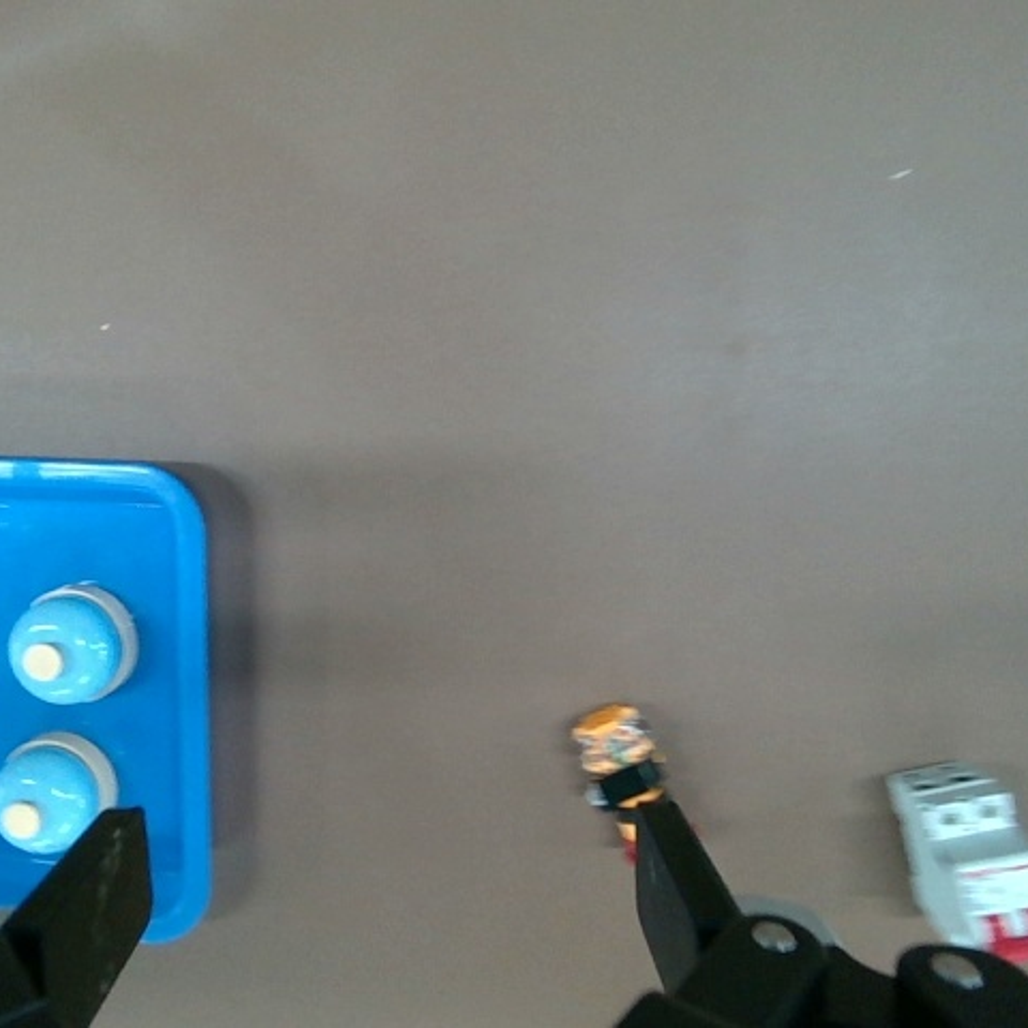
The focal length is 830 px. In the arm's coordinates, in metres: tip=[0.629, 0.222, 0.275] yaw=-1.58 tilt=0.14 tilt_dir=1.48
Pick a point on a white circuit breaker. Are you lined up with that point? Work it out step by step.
White circuit breaker: at (977, 859)
Going straight down, the gripper lands at: (496, 576)
Gap right in the image ≈ 0.217 m
Gap up in the image ≈ -0.117 m
Image right, in the arm's axes = (cos(yaw), sin(yaw)) = (cos(-1.58), sin(-1.58)) = (-0.009, -1.000)
Image up, in the arm's axes = (-sin(yaw), cos(yaw)) = (1.000, -0.009)
Move = gap right · image right + gap up · image up = 0.217 · (-0.009, -1.000) + (-0.117) · (1.000, -0.009) = (-0.119, -0.216) m
Goal = tip + move = (0.629, 0.222) + (-0.119, -0.216) = (0.510, 0.006) m
Distance to move = √((-0.119)² + (-0.216)²) = 0.247 m
Lined up (within 0.02 m)? 0.247 ≥ 0.02, so no
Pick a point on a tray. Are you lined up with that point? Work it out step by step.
Tray: at (187, 645)
Going straight down, the gripper lands at: (496, 576)
Gap right in the image ≈ -0.156 m
Gap up in the image ≈ -0.031 m
Image right, in the arm's axes = (cos(yaw), sin(yaw)) = (cos(-1.58), sin(-1.58)) = (-0.009, -1.000)
Image up, in the arm's axes = (-sin(yaw), cos(yaw)) = (1.000, -0.009)
Move = gap right · image right + gap up · image up = -0.156 · (-0.009, -1.000) + (-0.031) · (1.000, -0.009) = (-0.030, 0.156) m
Goal = tip + move = (0.629, 0.222) + (-0.030, 0.156) = (0.599, 0.378) m
Distance to move = √((-0.030)² + 0.156²) = 0.159 m
Lined up (within 0.02 m)? 0.159 ≥ 0.02, so no
